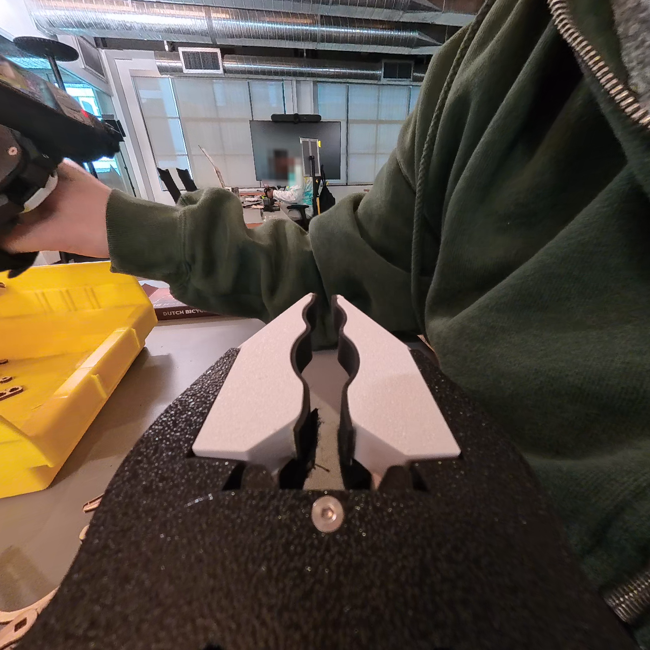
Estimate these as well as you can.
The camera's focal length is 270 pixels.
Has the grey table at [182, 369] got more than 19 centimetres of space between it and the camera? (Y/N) Y.
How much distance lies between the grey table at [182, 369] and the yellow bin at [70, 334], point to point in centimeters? 14.7 centimetres.
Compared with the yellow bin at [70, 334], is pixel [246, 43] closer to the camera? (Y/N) N.
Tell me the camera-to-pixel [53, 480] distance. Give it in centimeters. 18.4 centimetres.
